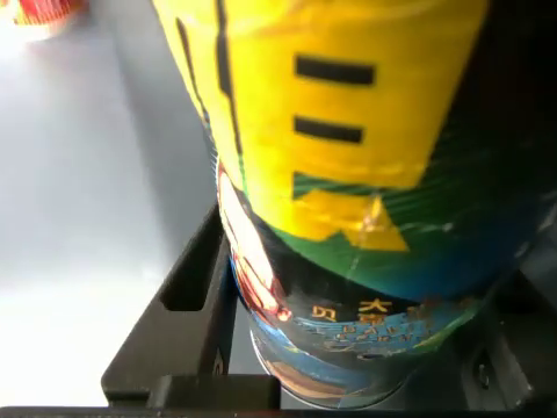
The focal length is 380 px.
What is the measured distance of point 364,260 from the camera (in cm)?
5.4

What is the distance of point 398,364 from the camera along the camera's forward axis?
0.09 m

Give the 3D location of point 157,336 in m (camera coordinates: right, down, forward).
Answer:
(-0.023, 0.025, 0.076)

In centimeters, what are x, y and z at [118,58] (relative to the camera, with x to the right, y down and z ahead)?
(-12.5, -11.9, 31.0)

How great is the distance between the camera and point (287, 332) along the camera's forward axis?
0.08 m

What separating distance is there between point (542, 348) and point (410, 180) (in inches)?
2.11

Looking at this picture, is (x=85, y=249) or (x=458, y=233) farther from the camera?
(x=85, y=249)

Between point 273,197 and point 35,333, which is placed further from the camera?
point 35,333

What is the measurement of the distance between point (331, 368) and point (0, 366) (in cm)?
17.0

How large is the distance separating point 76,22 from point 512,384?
1.326 ft

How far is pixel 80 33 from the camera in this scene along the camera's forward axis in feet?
1.10

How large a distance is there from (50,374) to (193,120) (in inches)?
6.41

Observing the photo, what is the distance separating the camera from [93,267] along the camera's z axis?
0.21 m

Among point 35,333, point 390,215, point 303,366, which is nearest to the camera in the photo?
point 390,215

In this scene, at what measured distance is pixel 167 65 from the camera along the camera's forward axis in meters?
0.30

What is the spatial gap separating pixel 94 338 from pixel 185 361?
0.14 meters

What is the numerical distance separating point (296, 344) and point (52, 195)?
0.690 feet

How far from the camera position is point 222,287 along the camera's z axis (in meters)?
0.09

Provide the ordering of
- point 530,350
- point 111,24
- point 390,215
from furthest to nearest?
point 111,24 → point 530,350 → point 390,215

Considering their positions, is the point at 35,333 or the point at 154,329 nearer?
the point at 154,329

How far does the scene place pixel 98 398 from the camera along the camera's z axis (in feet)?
0.55

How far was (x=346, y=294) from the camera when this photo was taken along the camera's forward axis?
6.1 cm

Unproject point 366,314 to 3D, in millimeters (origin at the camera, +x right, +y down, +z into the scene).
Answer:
(15, 18, 65)
